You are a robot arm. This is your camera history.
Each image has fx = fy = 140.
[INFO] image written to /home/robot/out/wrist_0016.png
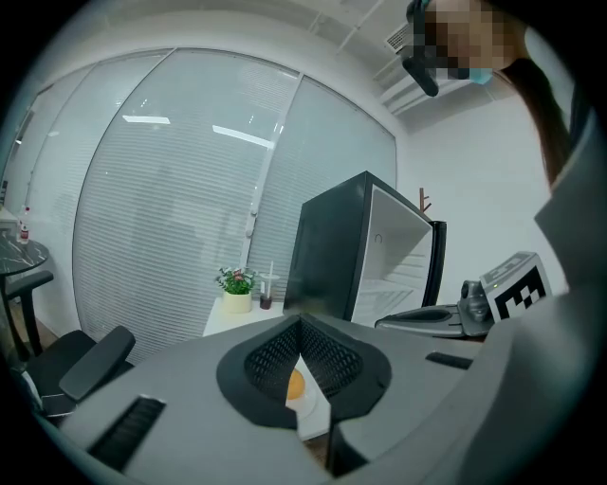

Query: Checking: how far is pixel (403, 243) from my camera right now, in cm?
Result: Pixel (403, 243) sits about 51.9 cm away.
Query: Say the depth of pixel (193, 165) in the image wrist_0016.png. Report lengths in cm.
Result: Close to 52.7 cm.
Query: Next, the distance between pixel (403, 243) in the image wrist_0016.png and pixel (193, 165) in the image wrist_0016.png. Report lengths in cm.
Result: It comes to 100.3 cm.
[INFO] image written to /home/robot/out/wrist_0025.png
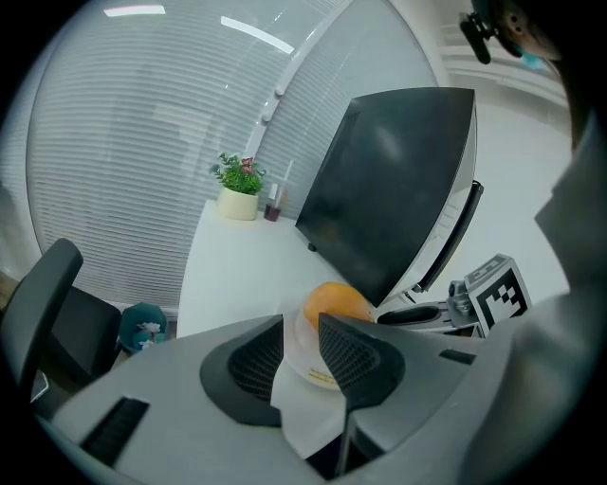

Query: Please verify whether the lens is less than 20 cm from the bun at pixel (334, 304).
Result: Yes.
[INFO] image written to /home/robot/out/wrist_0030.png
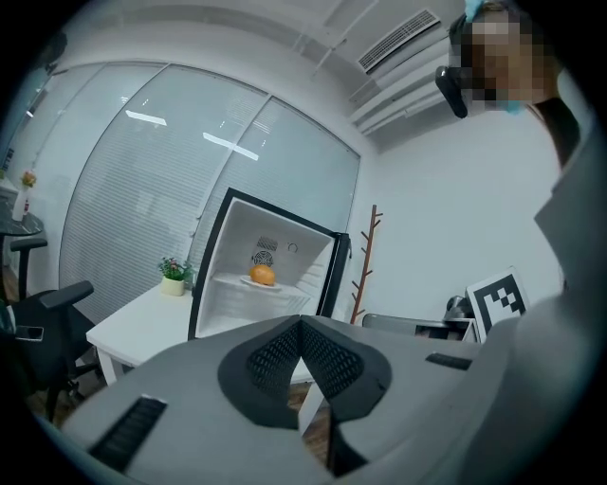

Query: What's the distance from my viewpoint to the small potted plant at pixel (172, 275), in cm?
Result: About 54.6 cm from the camera.
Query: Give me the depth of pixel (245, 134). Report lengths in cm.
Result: Around 82.2 cm.
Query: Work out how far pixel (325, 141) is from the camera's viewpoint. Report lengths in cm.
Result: 114.3 cm, roughly.
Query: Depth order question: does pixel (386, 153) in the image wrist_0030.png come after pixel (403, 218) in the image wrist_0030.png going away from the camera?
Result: Yes.
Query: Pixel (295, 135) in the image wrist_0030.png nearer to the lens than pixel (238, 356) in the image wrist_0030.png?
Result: No.
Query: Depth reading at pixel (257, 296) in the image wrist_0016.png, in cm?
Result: It's about 64.1 cm away.
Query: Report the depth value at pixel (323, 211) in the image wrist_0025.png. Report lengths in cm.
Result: It's 36.4 cm away.
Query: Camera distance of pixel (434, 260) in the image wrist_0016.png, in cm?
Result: About 40.9 cm from the camera.
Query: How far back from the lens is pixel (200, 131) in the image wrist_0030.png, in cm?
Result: Close to 67.8 cm.
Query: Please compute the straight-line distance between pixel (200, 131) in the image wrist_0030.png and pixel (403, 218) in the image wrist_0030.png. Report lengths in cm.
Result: Around 164.9 cm.
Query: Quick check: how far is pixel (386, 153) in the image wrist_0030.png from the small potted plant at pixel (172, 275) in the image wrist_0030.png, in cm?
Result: About 217.6 cm.
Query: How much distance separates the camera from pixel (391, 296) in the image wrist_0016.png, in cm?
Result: I'd say 52.3 cm.
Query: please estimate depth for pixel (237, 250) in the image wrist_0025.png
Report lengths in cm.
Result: 25.8 cm from the camera.
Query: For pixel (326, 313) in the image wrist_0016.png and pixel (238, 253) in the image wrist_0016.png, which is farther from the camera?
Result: Pixel (238, 253) in the image wrist_0016.png is deeper.
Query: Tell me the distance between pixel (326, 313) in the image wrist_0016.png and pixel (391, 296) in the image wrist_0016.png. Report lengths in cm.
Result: About 39.1 cm.
